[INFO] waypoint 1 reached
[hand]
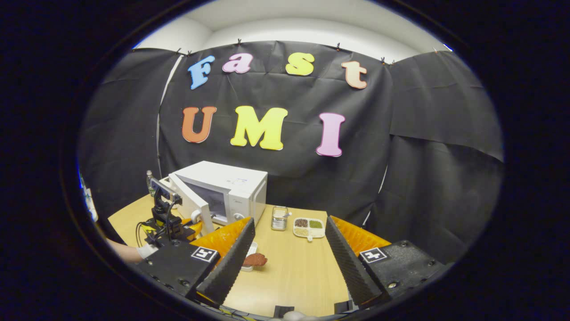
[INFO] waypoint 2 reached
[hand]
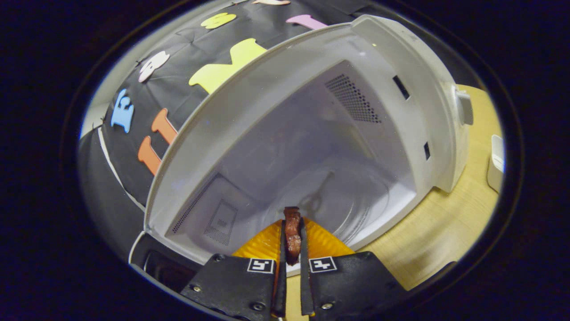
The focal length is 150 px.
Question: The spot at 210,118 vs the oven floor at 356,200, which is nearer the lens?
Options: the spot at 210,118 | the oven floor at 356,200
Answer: the spot at 210,118

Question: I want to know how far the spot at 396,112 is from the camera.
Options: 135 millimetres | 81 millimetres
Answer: 81 millimetres

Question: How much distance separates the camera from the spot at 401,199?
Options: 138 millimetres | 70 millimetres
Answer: 138 millimetres

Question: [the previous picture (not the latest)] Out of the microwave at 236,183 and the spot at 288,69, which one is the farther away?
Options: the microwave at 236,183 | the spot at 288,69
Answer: the spot at 288,69

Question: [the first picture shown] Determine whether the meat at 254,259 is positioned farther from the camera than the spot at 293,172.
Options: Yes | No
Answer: No

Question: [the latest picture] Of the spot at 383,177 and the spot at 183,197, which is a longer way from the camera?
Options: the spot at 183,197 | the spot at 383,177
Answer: the spot at 383,177

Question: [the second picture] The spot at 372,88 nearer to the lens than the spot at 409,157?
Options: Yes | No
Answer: Yes

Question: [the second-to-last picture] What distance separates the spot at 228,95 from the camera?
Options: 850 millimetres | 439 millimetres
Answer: 850 millimetres

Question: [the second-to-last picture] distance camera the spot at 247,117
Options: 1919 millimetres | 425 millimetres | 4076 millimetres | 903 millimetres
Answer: 903 millimetres

